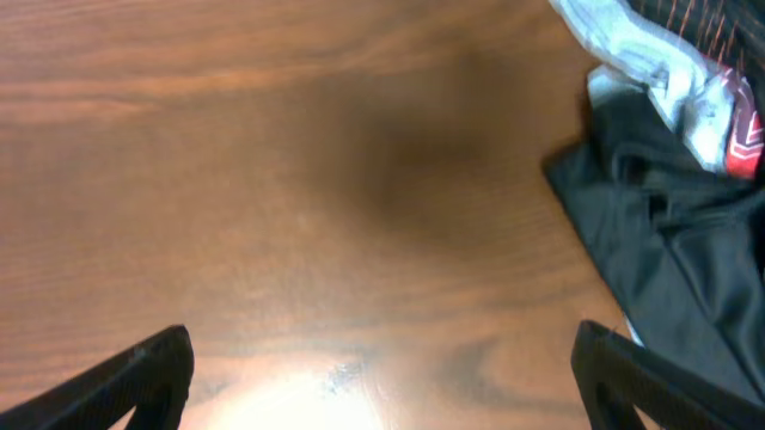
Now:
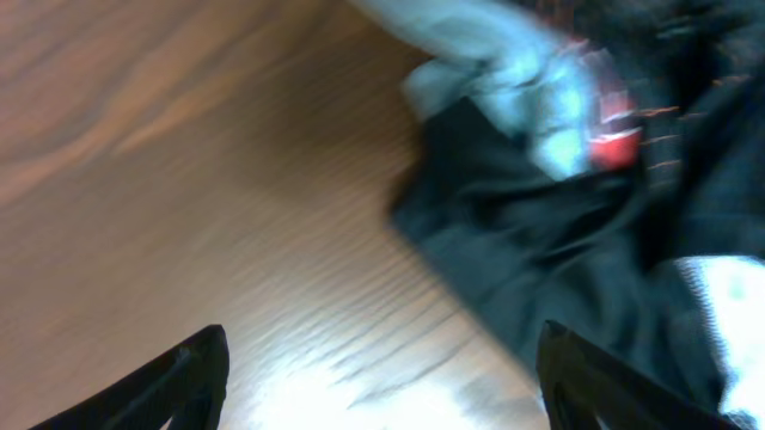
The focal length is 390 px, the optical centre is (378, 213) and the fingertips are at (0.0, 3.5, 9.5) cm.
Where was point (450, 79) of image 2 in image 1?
[619, 83]
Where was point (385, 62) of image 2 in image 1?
[568, 61]
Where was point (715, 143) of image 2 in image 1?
out of view
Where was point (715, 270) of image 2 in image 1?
out of view
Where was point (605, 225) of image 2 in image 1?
[731, 208]
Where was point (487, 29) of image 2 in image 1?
[658, 51]
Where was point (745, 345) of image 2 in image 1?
out of view
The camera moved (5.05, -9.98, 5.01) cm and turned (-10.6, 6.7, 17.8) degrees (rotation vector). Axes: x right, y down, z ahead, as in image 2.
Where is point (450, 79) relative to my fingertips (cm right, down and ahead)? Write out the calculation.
In image 1: (619, 83)
Lens distortion: small
Without the rotation = (619, 83) rotated by (10.6, -6.7, -17.8) degrees = (517, -58)
Shift in y = -58 - 79 = -137 px
Pixels from centre = -58 - 213 = -271 px
Depth = (focal length × move down - pixels from centre × move ahead) / shift = (390 × (-9.98) - (-271) × 5.01) / (-137) = (-3892.2 - (-1357.71)) / (-137) = -2534.49 / (-137) = 18.5 cm
Right of the camera = (x - centre x) × depth / focal length = (450 - 378) × 18.5 / 390 = 3.4 cm
Down from the camera = (y - centre y) × depth / focal length = (79 - 213) × 18.5 / 390 = -6.4 cm
From the fingertips = (right, down, depth) - fingertips = (3.4, -6.4, 18.5) - (0.0, 3.5, 9.5) = (3.4, -9.9, 9.0) cm
If I closed now, would that point be between the fingertips? no
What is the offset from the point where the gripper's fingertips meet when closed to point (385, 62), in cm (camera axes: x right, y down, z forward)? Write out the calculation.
In image 1: (568, 61)
Lens distortion: small
Without the rotation = (568, 61) rotated by (10.6, -6.7, -17.8) degrees = (463, -69)
Shift in y = -69 - 62 = -131 px
Pixels from centre = -69 - 213 = -282 px
Depth = (focal length × move down - pixels from centre × move ahead) / shift = (390 × (-9.98) - (-282) × 5.01) / (-131) = (-3892.2 - (-1412.82)) / (-131) = -2479.38 / (-131) = 18.9 cm
Right of the camera = (x - centre x) × depth / focal length = (385 - 378) × 18.9 / 390 = 0.3 cm
Down from the camera = (y - centre y) × depth / focal length = (62 - 213) × 18.9 / 390 = -7.3 cm
From the fingertips = (right, down, depth) - fingertips = (0.3, -7.3, 18.9) - (0.0, 3.5, 9.5) = (0.3, -10.8, 9.4) cm
If I closed now, would that point be between the fingertips? no
